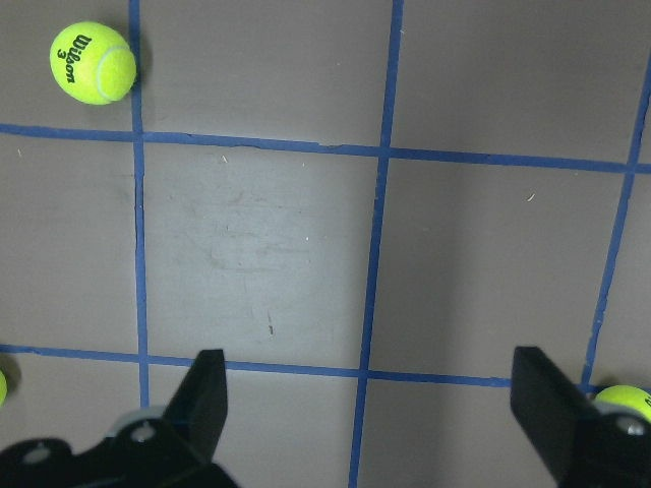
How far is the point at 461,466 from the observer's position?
21.20 inches

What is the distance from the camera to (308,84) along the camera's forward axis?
44.4 cm

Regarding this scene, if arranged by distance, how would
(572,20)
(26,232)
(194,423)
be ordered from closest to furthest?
(194,423)
(572,20)
(26,232)

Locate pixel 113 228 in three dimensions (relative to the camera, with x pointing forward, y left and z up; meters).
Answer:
(0.479, 0.222, 0.014)

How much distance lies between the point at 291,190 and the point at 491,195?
19.6cm

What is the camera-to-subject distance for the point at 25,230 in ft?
1.576

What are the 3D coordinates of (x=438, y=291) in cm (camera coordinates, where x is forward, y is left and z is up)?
(49.0, -10.8, -5.0)

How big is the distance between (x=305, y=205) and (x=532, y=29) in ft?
0.864

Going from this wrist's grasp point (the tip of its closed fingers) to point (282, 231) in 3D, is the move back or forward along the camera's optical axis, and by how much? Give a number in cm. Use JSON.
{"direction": "forward", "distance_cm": 31.8}

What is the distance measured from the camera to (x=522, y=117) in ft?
1.470

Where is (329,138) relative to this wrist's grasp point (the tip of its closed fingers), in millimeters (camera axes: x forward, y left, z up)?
(296, 16, 138)

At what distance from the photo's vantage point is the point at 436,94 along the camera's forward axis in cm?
44.4

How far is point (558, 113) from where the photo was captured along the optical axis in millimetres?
447

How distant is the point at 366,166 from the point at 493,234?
5.69 inches

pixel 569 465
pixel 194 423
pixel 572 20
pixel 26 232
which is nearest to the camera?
pixel 569 465

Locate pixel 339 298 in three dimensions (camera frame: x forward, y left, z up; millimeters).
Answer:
(493, -6, -58)

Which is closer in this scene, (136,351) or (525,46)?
(525,46)

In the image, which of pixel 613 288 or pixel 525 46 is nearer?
pixel 525 46

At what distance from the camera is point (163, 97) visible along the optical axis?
0.448m

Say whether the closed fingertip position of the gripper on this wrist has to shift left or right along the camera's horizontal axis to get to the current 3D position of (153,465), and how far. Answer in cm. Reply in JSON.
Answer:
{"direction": "left", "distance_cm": 4.5}

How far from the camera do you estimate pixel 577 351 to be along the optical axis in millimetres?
503

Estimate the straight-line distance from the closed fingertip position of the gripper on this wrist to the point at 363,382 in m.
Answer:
0.375

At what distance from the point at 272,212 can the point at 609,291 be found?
35.4 centimetres

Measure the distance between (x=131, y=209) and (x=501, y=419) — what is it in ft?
1.481

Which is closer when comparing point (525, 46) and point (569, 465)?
point (569, 465)

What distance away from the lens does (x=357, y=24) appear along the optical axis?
43.1 cm

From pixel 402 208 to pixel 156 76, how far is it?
0.869 feet
